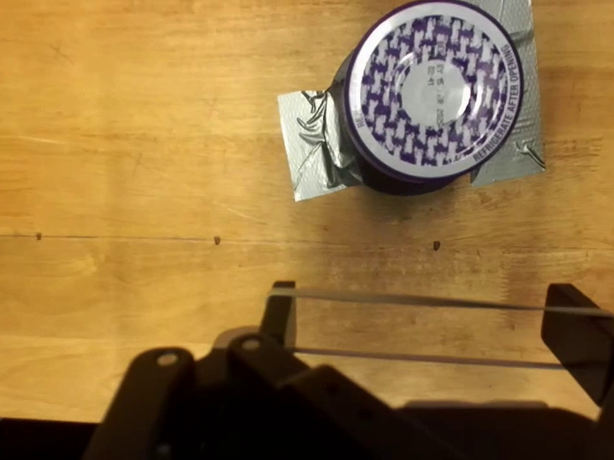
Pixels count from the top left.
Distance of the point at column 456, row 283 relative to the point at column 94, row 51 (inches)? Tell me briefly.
Best guess: 11.4 inches.
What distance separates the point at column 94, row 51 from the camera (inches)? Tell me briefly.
I'd estimate 12.7 inches.
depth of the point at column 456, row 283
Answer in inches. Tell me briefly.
Approximately 12.5 inches.
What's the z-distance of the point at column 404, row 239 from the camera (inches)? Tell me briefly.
Estimated at 12.5 inches.
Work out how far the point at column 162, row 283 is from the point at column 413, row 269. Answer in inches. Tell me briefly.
They're about 7.1 inches apart.
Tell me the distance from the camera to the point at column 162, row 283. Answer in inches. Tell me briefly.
Its depth is about 13.7 inches.
